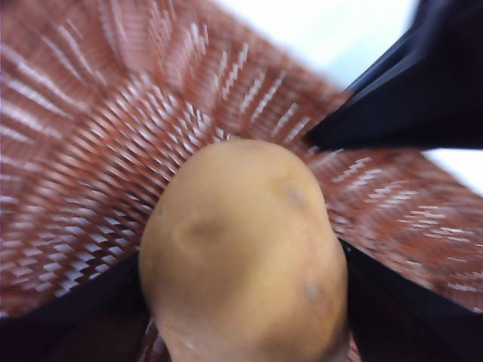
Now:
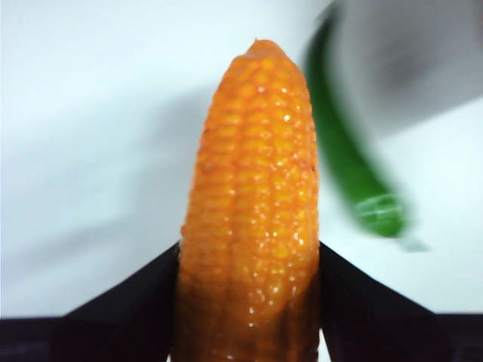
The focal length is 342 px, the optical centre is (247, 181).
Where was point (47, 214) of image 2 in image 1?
out of view
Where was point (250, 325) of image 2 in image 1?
out of view
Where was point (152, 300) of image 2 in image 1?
on the gripper
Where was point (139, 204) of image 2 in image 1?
out of view
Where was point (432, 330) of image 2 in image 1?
on the gripper
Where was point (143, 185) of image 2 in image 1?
out of view
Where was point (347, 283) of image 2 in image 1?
on the gripper
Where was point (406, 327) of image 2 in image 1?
on the gripper
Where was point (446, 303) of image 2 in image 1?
out of view
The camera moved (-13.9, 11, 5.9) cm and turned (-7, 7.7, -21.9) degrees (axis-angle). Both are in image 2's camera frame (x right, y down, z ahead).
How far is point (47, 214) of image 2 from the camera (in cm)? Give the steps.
Same point in image 1: out of view, so can't triangulate
Depth by eye ≈ 20.4 cm
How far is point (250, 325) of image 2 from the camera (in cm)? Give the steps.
Same point in image 1: out of view, so can't triangulate
Depth by eye ≈ 9.1 cm
